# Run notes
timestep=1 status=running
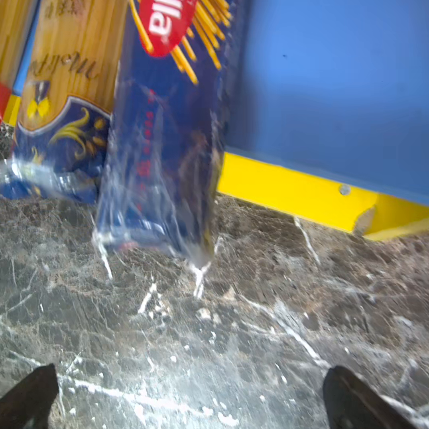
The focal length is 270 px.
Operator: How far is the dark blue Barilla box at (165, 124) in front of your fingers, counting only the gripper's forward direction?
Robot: ~3.2 inches
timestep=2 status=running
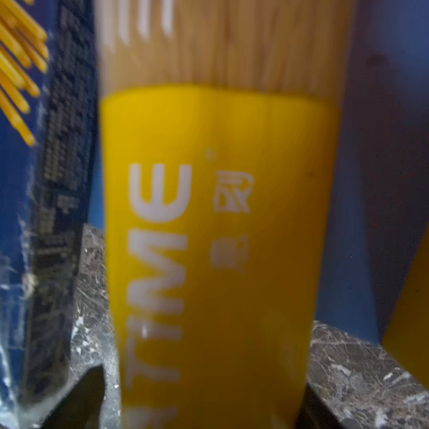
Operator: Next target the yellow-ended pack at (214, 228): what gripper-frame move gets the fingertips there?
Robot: Right by 0.2 inches, up by 2.5 inches and back by 0.5 inches
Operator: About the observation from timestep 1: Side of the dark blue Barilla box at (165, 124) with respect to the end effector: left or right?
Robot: Left
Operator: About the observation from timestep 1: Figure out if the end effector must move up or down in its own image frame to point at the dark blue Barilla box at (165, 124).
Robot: Up
